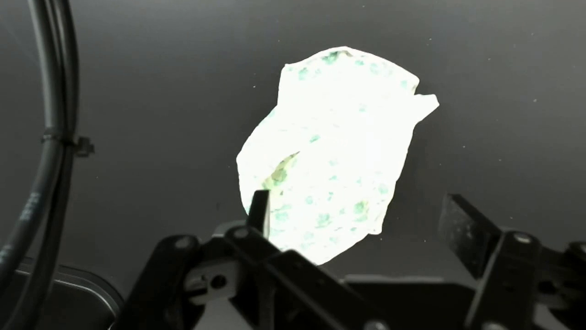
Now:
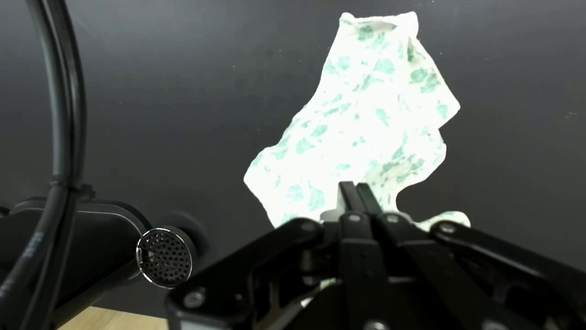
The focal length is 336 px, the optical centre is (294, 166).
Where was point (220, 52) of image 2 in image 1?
[217, 149]
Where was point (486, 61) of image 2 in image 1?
[509, 220]
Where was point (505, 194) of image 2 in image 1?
out of view
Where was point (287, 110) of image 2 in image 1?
hidden
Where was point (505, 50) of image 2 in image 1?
[532, 213]
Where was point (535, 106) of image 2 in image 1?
hidden
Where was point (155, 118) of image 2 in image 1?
[137, 201]
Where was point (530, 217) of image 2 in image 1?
out of view
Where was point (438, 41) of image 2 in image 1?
[461, 189]
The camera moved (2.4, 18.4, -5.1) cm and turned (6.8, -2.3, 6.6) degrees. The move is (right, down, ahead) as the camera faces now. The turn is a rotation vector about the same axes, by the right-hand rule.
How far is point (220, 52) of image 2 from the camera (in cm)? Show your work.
Same point in image 1: (217, 149)
Lens distortion: small
With the camera's turn undone = (217, 149) rotated by (-6.8, 2.3, -6.6) degrees = (232, 197)
Shift in y = 197 - 52 = 145 px
Pixels from centre = 197 - 166 = 31 px
Depth = (focal length * move down - pixels from centre * move ahead) / shift = (336 * 18.4 - 31 * (-5.1)) / 145 = (6182.4 - (-158.1)) / 145 = 6340.5 / 145 = 43.7 cm
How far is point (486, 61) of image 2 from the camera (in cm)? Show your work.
Same point in image 1: (509, 220)
Lens distortion: small
With the camera's turn undone = (509, 220) rotated by (-6.8, 2.3, -6.6) degrees = (541, 236)
Shift in y = 236 - 61 = 175 px
Pixels from centre = 236 - 166 = 70 px
Depth = (focal length * move down - pixels from centre * move ahead) / shift = (336 * 18.4 - 70 * (-5.1)) / 175 = (6182.4 - (-357)) / 175 = 6539.4 / 175 = 37.4 cm
